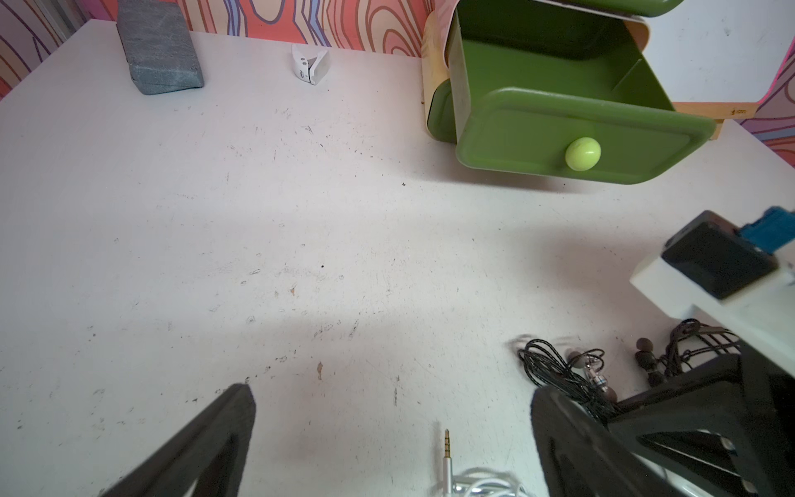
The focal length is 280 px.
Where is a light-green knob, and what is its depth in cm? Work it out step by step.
Pixel: (584, 152)
Edges: (576, 140), (590, 168)
Span in the image = √((590 − 576)² + (168 − 140)²) = 31 px
True span ≈ 2.4 cm
Distance from the camera = focal length × true span / span in the image = 280 × 2.4 / 31 = 21.7 cm
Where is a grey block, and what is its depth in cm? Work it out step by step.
Pixel: (150, 25)
Edges: (125, 53), (189, 35)
Span in the image = √((189 − 125)² + (53 − 35)²) = 66 px
True span ≈ 7.8 cm
Distance from the camera = focal length × true span / span in the image = 280 × 7.8 / 66 = 33.1 cm
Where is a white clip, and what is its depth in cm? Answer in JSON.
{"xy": [310, 69], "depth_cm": 37.4}
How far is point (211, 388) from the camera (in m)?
0.180
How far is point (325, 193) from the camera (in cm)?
28.5
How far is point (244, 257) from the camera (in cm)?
23.4
